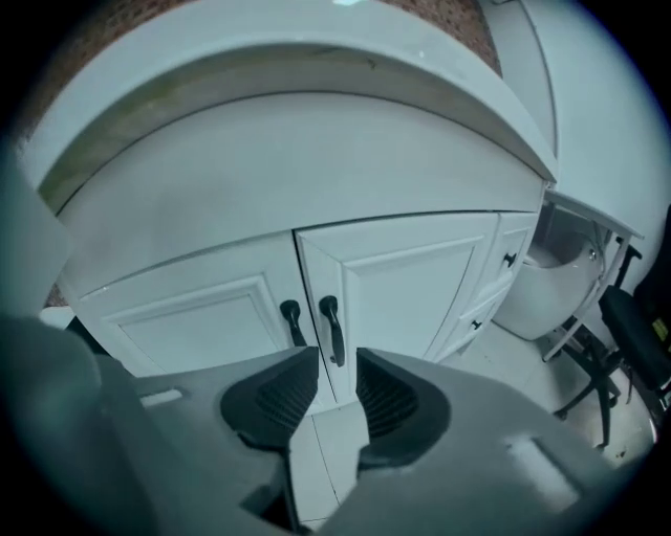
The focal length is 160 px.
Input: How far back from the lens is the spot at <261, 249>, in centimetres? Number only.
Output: 11.2
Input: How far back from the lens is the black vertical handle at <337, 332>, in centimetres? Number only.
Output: 15.3
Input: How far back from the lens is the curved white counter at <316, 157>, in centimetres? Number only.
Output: 8.9
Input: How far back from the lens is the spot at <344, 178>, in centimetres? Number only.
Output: 10.0
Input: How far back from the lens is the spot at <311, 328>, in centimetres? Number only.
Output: 16.8
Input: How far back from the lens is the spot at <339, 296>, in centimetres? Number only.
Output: 15.3
